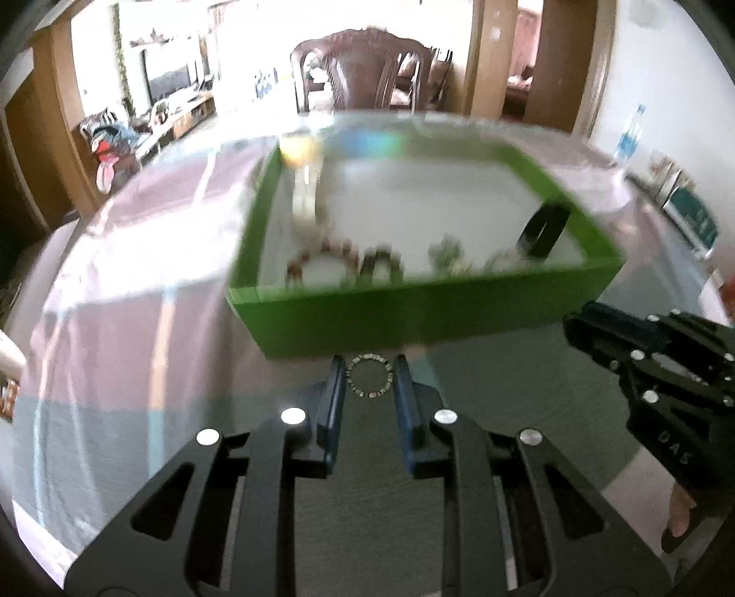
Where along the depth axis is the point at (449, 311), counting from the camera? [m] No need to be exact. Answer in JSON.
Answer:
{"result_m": 0.16}
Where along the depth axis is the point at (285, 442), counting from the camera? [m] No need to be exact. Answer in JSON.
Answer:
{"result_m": 0.07}
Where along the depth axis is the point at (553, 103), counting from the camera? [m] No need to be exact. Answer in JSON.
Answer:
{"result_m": 1.96}
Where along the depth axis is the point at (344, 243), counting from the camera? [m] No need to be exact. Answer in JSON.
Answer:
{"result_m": 0.24}
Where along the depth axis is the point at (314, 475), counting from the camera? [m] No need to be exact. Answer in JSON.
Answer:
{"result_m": 0.07}
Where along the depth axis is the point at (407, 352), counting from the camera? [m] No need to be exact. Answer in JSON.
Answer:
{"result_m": 0.19}
